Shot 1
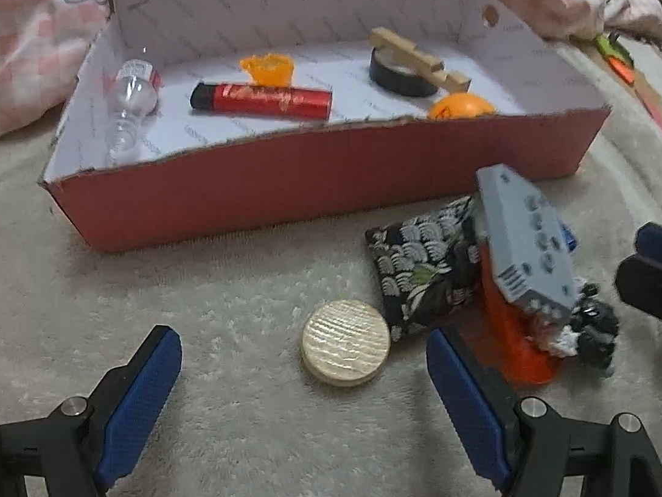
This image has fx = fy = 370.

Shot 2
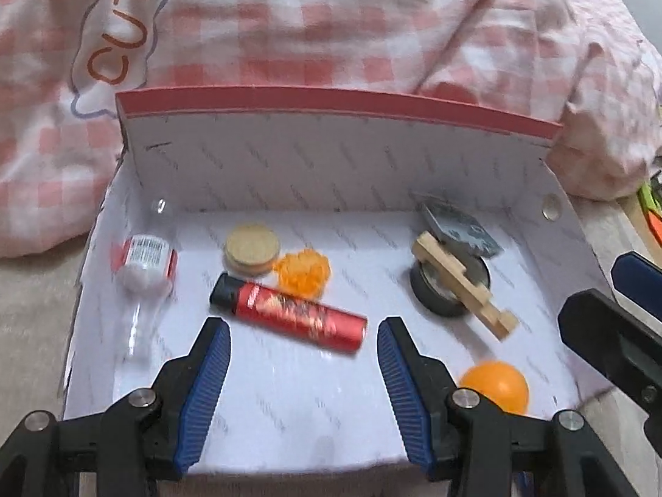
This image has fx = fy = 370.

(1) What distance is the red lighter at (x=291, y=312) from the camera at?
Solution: Approximately 18.5 centimetres.
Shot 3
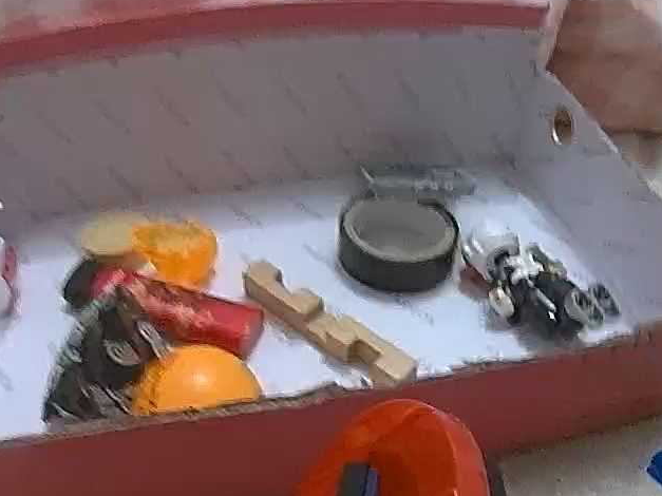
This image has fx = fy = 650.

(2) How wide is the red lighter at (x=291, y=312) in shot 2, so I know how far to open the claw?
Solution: Approximately 2.0 centimetres.
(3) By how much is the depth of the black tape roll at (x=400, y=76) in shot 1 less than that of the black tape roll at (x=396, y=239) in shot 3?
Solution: 4.4 centimetres.
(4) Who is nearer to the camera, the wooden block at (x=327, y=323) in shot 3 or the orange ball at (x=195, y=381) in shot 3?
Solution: The orange ball.
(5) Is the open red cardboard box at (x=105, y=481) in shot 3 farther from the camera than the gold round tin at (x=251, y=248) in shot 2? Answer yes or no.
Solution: No.
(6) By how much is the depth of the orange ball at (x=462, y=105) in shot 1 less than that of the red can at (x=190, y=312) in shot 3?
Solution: 6.1 centimetres.
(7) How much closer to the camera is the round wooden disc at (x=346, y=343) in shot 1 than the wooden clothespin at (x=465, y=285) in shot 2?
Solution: 6.4 centimetres.
